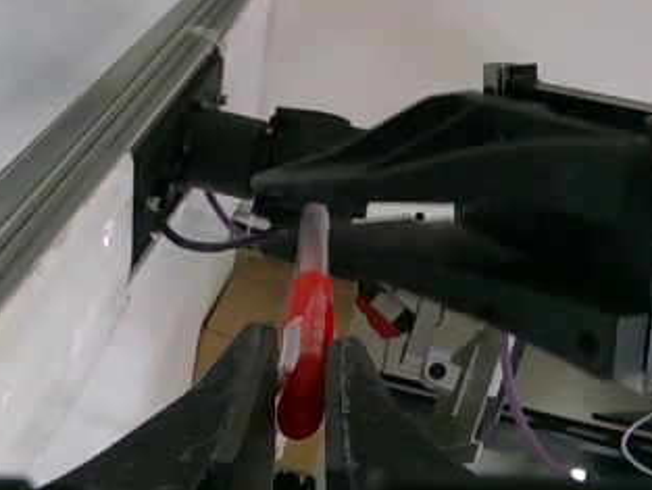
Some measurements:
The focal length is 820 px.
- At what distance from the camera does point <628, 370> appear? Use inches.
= 8.7
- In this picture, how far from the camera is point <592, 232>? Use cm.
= 22.3
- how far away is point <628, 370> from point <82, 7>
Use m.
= 0.315
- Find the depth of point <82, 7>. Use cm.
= 40.8
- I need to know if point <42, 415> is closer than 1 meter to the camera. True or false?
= True.
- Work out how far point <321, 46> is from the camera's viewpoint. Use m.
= 0.873
